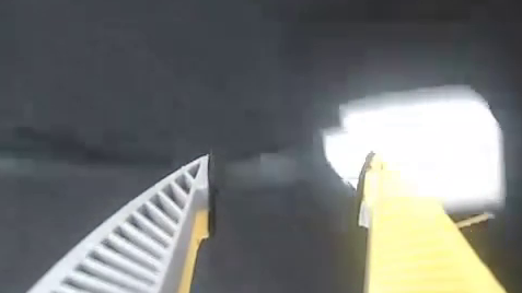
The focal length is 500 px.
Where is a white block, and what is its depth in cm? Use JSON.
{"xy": [420, 142], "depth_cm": 18.7}
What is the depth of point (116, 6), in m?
0.17
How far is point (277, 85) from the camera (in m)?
0.18
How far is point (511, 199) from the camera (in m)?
0.20
